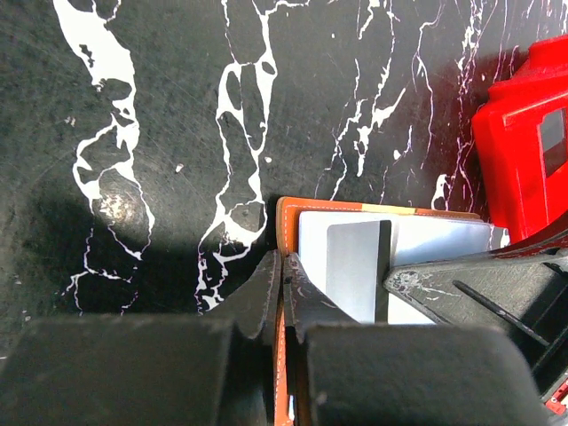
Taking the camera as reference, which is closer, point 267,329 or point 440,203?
point 267,329

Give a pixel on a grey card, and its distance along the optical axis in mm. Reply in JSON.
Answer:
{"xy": [552, 141], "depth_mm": 309}

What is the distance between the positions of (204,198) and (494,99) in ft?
0.796

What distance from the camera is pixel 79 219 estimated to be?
0.106m

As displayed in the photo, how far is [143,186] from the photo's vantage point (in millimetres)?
117

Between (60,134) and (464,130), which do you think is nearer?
(60,134)

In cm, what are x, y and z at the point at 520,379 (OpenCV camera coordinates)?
(2.2, 1.5, 3.1)

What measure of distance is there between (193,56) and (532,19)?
0.342 meters

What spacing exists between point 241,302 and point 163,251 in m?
0.047

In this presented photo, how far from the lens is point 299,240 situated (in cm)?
15.5

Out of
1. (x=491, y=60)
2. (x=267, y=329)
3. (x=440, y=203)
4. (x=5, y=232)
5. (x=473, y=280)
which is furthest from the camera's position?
(x=491, y=60)

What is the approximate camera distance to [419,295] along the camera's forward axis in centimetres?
18.7

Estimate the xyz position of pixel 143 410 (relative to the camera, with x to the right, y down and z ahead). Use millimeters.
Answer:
(-12, 17, 29)

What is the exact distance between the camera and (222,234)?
0.137 meters

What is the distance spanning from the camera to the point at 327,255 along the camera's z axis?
0.545 ft

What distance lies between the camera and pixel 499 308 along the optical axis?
0.176m

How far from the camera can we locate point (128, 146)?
0.113 meters

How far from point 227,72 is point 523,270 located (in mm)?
169
